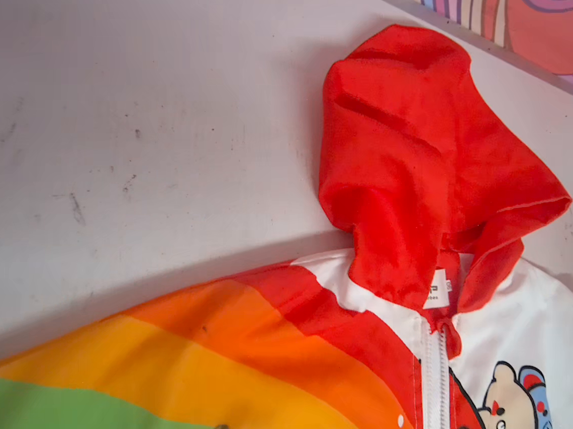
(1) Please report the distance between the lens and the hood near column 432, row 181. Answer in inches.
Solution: Roughly 9.4 in.
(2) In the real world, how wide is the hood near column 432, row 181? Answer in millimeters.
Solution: Maybe 219 mm.
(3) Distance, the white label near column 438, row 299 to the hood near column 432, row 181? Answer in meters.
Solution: I get 0.103 m.
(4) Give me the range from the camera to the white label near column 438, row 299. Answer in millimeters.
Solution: Depth: 294 mm.
